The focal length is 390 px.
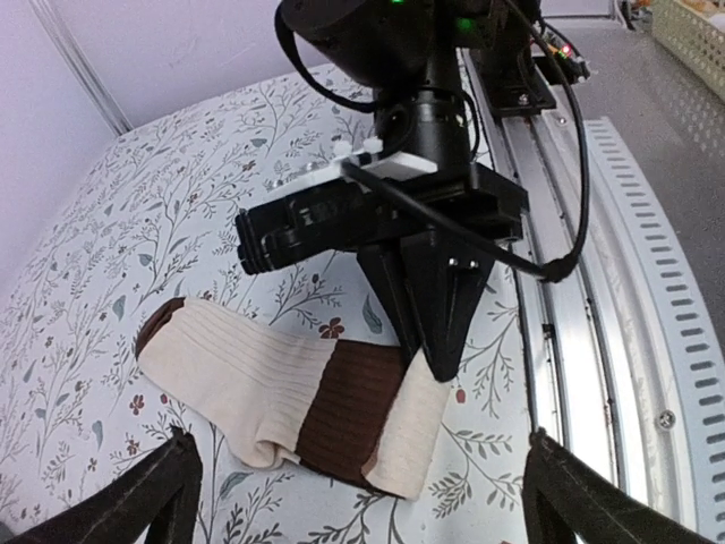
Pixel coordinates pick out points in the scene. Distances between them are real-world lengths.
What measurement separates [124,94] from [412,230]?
2.739 ft

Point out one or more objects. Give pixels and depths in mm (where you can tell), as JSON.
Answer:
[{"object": "socks", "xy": [272, 385], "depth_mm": 237}, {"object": "black wedge", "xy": [436, 329], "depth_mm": 185}, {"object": "wide dark brown band", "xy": [346, 414]}]

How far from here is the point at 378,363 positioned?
0.710ft

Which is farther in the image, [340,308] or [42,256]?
[42,256]

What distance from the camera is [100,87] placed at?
661 mm

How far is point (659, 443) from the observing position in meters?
0.14

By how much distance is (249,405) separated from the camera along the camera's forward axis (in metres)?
0.23

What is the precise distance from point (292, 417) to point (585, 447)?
16.3 cm

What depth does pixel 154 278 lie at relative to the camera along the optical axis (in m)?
0.34

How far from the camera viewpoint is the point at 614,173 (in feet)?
0.86

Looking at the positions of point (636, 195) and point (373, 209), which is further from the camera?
point (636, 195)

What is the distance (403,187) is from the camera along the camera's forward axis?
18.1cm

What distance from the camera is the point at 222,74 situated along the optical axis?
65.7 cm

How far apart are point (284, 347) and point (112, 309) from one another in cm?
21.5

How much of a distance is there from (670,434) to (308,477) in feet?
0.66

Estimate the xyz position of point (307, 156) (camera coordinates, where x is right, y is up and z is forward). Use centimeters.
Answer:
(-5.4, 11.5, 39.1)

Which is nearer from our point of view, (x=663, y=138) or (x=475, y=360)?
(x=475, y=360)

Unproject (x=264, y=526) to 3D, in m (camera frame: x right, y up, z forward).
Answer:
(-0.053, -0.146, 0.180)
